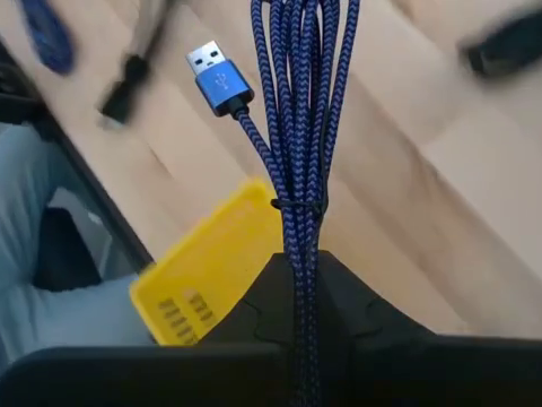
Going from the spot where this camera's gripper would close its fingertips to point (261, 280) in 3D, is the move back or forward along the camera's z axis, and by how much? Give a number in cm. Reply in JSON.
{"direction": "back", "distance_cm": 2.6}

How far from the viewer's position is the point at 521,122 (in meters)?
0.203

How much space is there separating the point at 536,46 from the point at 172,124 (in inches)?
9.10

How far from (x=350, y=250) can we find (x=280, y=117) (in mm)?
150

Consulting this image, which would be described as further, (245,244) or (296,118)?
(245,244)

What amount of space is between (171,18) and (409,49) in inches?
6.82

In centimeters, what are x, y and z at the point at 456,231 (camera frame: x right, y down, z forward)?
(10.9, 1.6, 21.6)

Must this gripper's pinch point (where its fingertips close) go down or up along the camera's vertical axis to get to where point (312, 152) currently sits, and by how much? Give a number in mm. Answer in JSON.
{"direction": "up", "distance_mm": 34}

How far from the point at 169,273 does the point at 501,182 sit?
7.92 inches

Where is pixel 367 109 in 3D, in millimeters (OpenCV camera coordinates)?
(60, -59, 230)

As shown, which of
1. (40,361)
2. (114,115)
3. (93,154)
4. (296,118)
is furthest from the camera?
(93,154)

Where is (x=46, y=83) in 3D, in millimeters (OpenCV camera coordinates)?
(-200, -107, 320)

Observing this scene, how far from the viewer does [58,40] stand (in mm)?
299

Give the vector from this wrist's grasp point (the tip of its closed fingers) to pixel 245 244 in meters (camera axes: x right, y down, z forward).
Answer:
(-0.026, 0.009, 0.141)

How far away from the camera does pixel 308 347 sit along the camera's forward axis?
0.089 m

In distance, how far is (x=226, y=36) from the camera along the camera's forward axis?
26.0 cm

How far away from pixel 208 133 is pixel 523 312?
0.227 metres

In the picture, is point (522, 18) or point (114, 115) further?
point (114, 115)

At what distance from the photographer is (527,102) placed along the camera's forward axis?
201 millimetres

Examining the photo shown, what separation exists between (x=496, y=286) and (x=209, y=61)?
19.9 cm

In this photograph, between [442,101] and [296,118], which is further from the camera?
[442,101]

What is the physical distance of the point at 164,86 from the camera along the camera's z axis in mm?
279

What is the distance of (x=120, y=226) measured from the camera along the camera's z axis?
11.79 inches

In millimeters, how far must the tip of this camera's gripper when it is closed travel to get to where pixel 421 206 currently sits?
140

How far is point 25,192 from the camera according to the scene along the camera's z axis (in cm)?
73.5

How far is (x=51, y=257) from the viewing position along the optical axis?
789 millimetres

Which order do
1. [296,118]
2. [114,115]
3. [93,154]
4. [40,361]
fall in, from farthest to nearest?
1. [93,154]
2. [114,115]
3. [296,118]
4. [40,361]
